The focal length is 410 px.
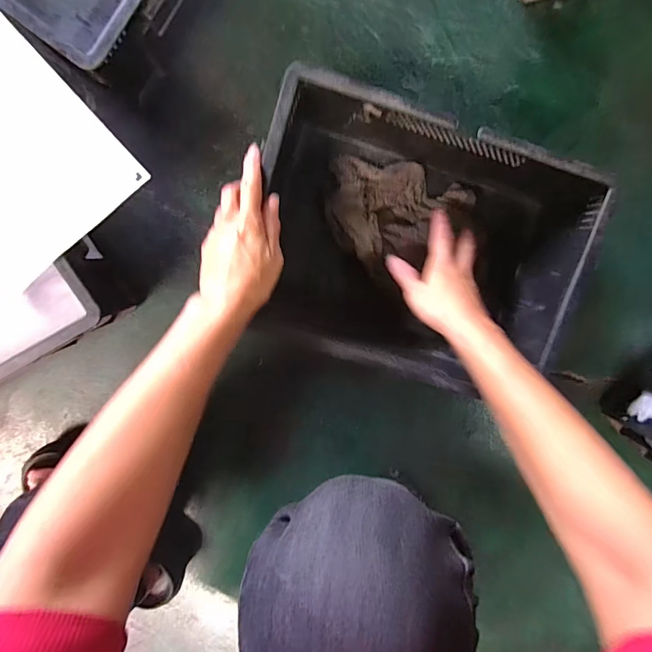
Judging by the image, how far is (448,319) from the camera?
383 millimetres

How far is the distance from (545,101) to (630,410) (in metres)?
0.392

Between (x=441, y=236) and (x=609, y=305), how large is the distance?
27.7cm

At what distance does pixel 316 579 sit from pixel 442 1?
58.2cm

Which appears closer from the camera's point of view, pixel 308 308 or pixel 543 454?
pixel 543 454

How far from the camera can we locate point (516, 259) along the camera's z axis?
517mm

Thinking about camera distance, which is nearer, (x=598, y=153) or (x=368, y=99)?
(x=368, y=99)

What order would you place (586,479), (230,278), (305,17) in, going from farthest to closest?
(305,17) → (230,278) → (586,479)

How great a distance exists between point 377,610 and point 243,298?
241mm

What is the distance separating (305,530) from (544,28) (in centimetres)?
59.5

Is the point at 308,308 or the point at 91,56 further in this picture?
the point at 308,308

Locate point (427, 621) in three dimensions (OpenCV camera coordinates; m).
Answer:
(0.049, 0.143, 0.200)

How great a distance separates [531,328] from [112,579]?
16.94 inches

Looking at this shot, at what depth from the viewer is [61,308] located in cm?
49.7

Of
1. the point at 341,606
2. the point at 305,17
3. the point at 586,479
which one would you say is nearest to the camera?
the point at 341,606

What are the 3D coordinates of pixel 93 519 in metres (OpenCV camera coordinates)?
(-0.130, 0.108, 0.232)

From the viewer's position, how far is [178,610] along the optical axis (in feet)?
1.886

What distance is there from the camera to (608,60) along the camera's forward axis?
0.491 metres

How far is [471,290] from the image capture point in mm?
398

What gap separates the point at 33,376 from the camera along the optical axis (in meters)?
0.507

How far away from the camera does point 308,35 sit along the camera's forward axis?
48.0cm

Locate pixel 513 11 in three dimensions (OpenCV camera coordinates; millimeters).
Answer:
(217, -364, 481)

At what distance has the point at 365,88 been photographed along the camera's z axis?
1.247 ft
